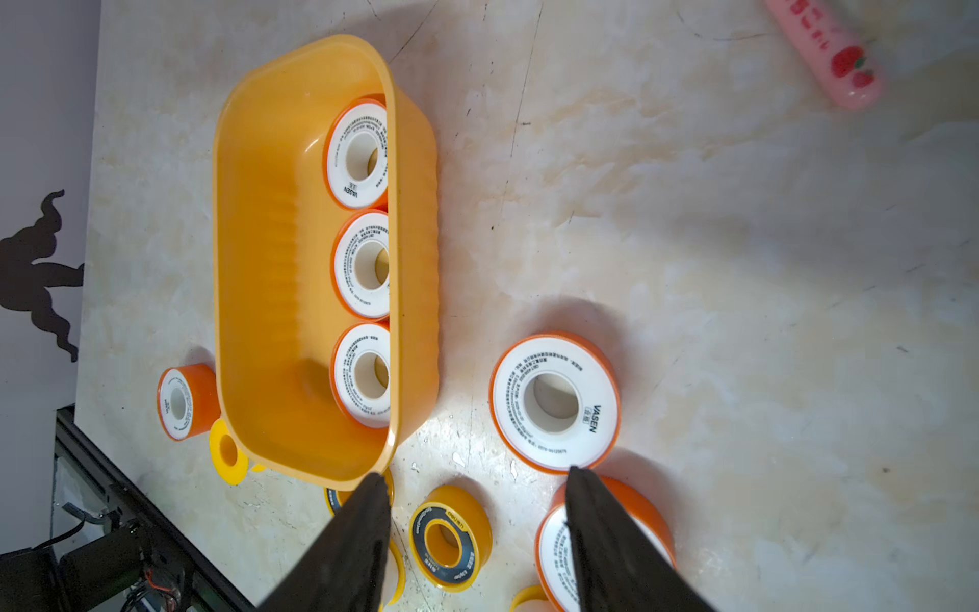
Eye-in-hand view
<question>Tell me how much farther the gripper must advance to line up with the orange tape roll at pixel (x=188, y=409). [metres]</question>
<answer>Roughly 0.197 metres.</answer>
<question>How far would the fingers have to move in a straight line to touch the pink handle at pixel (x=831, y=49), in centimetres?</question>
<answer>approx 21.7 centimetres</answer>
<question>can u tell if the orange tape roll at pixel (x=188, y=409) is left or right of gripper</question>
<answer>left</answer>
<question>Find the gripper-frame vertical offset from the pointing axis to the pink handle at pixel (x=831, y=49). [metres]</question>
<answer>Up 0.110 metres.</answer>
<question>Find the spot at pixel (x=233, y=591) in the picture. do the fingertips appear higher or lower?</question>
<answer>Higher.</answer>
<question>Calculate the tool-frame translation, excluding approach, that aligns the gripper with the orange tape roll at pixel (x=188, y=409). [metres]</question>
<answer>Left 0.295 metres, down 0.164 metres.</answer>
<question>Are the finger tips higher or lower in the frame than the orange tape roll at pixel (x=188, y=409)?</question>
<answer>Lower.</answer>
